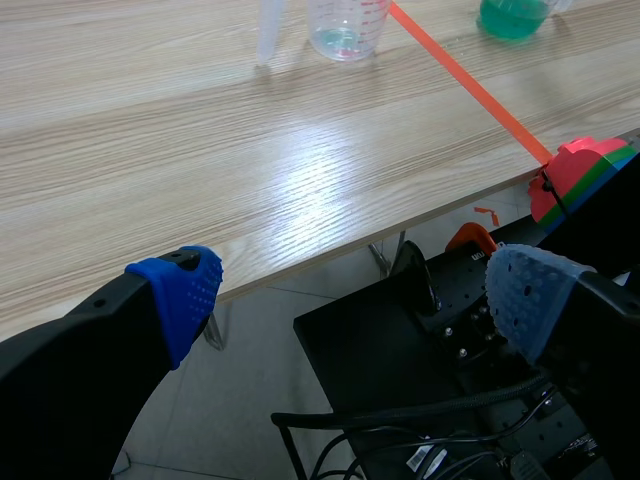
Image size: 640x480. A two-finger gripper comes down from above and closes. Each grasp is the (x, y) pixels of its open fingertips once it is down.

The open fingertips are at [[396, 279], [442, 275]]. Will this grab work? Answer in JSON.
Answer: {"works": true}

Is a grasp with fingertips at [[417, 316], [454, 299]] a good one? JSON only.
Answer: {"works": false, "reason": "slips"}

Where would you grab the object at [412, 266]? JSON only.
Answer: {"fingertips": [[409, 281], [431, 269]]}

